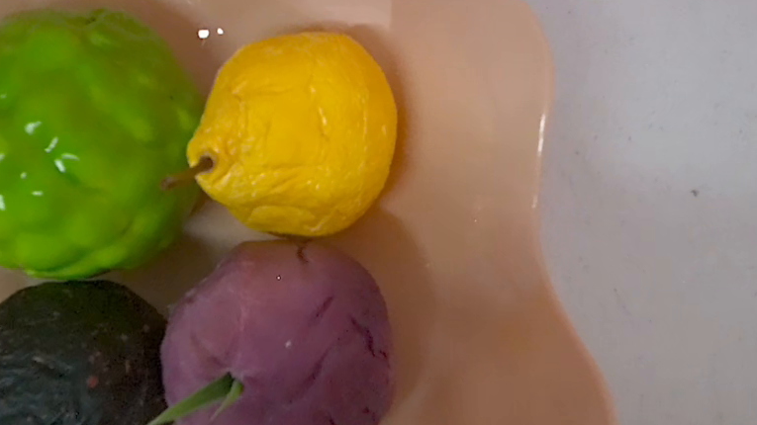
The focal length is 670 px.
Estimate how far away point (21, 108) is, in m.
0.154
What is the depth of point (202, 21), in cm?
21.4
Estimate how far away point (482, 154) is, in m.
0.174
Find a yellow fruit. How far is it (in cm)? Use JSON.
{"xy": [295, 141], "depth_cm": 15.6}
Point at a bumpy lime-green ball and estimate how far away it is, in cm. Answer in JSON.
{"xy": [57, 109], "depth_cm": 15.4}
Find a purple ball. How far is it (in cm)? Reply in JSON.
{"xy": [282, 323], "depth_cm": 14.9}
